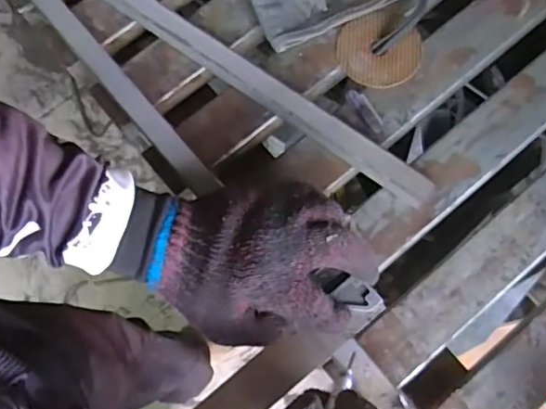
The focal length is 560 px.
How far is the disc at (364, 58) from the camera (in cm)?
48.0
